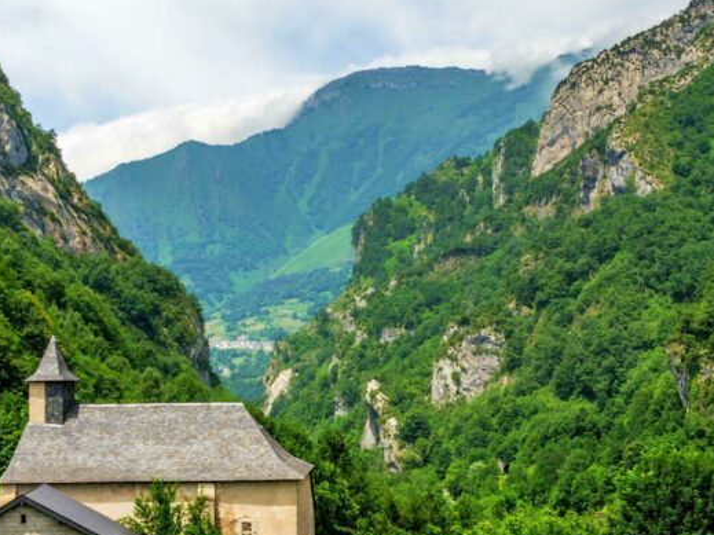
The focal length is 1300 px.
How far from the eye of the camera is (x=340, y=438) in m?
73.8

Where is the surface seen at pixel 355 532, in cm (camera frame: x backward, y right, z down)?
(-6387, -8, 1306)

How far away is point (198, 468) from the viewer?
162ft

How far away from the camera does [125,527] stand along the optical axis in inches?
1733

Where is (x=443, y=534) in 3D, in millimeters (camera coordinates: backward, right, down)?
(-79461, 5259, 16279)

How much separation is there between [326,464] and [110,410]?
718 inches

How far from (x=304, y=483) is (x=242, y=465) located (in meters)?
3.36

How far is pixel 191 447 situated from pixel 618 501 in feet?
53.6

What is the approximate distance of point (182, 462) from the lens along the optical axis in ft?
162

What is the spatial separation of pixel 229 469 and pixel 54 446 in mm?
7092

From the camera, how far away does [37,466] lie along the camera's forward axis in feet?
162

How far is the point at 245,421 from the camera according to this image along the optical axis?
2014 inches

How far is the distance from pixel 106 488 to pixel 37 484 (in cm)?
258

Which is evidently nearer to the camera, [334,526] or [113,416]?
[113,416]

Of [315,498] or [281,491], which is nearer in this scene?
[281,491]

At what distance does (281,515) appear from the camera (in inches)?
1931

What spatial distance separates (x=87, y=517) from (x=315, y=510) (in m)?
20.4

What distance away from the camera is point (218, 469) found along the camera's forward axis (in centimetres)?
4930

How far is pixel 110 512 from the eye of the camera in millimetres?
48461

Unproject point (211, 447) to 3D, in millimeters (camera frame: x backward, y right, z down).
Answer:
(-50188, -5673, 7005)
